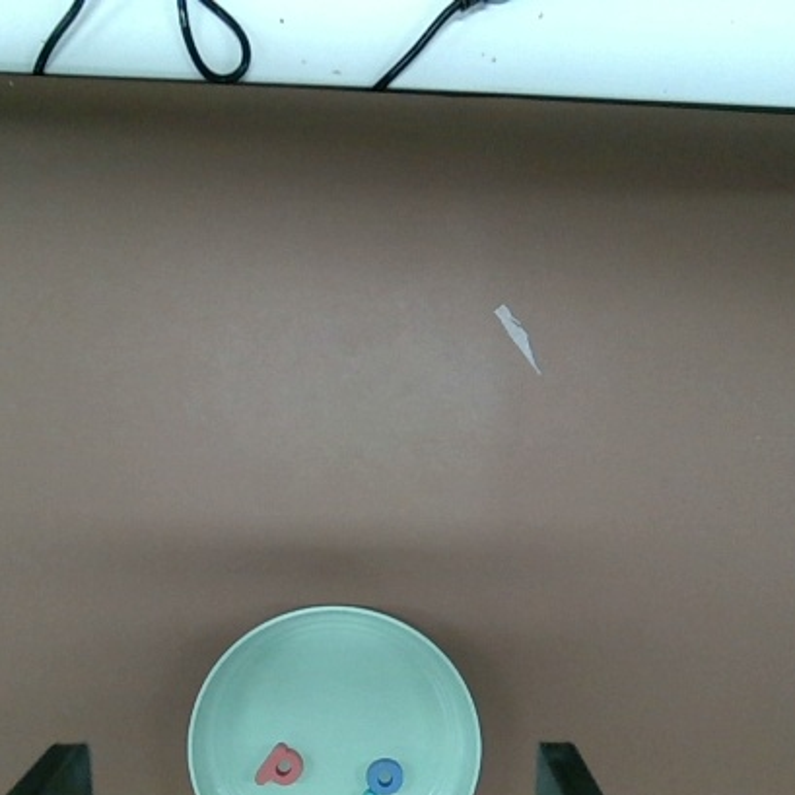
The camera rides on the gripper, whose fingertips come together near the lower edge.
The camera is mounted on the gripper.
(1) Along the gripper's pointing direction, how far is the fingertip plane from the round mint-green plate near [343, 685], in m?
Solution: 0.352 metres
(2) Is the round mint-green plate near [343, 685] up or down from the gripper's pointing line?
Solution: down
